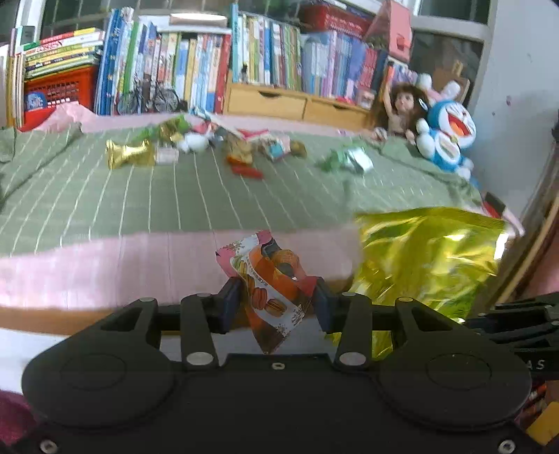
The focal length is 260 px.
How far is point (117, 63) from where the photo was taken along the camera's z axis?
467 millimetres

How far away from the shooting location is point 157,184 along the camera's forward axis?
11.36 inches

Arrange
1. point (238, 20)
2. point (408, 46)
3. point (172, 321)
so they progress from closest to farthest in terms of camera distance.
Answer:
point (172, 321) → point (238, 20) → point (408, 46)

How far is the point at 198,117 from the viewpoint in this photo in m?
0.404

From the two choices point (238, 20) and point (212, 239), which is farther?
point (238, 20)

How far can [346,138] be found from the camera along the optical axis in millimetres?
670

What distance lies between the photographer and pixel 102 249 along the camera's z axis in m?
0.188

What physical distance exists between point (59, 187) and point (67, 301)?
0.602ft

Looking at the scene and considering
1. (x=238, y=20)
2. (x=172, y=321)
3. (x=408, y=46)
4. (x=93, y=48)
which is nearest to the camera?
(x=172, y=321)

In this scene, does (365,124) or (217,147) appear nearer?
(217,147)

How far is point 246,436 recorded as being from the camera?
0.117 feet

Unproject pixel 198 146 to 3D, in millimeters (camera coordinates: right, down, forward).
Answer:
(-120, -113, 372)

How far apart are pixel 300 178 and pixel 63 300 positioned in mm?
332

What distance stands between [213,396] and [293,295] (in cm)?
9.0

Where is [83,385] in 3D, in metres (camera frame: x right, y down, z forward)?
(-0.045, 0.038, 0.038)

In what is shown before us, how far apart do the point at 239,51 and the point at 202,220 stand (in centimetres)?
60.4

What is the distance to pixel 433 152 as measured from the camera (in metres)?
0.583

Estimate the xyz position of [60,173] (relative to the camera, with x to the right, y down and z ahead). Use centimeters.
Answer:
(-30.1, -6.6, 26.5)

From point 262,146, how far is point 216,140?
0.253 feet

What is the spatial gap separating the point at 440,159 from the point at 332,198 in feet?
1.508

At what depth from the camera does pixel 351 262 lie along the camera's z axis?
248 millimetres

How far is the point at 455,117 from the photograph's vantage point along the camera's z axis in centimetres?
56.7
